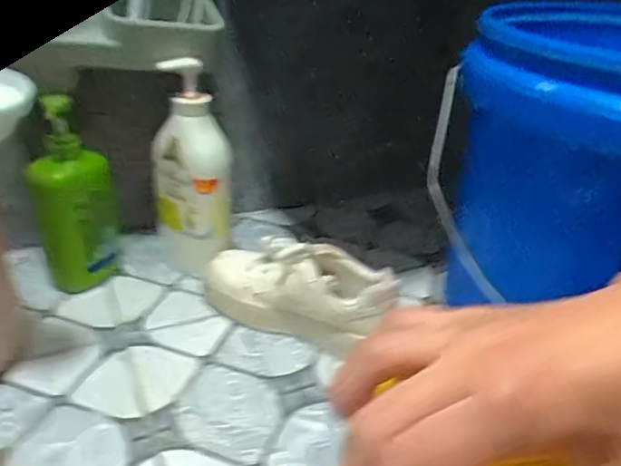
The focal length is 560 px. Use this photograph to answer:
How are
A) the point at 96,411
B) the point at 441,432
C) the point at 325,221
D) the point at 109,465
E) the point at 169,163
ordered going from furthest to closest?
the point at 325,221, the point at 169,163, the point at 96,411, the point at 109,465, the point at 441,432

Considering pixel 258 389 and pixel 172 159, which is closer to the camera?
pixel 258 389

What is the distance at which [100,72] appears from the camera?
0.651 meters

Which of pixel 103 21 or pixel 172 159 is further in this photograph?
pixel 172 159

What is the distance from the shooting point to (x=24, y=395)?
1.824 feet

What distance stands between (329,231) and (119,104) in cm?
38.4

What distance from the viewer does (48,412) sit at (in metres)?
0.540

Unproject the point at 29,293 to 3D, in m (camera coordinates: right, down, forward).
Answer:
(-0.341, 0.073, 0.679)

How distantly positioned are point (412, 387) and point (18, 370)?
534 mm

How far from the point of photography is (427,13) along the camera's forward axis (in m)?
0.535

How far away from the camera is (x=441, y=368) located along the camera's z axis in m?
0.181

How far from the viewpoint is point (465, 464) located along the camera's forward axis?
0.160 m

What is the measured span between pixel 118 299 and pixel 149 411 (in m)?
0.201

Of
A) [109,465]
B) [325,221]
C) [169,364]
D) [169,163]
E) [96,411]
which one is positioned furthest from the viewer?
[325,221]

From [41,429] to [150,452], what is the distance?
10.8cm

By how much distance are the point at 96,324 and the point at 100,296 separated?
6.5 cm

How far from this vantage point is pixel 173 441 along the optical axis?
0.520m

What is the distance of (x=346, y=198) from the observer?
0.975 m

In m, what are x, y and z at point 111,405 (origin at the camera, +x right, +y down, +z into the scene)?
(-0.197, 0.171, 0.553)

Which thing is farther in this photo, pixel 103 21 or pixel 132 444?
pixel 103 21

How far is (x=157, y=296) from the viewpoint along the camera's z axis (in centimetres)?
72.3

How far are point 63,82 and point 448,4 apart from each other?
461 mm

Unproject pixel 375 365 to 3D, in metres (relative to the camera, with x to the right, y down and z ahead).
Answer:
(0.022, 0.044, 0.186)
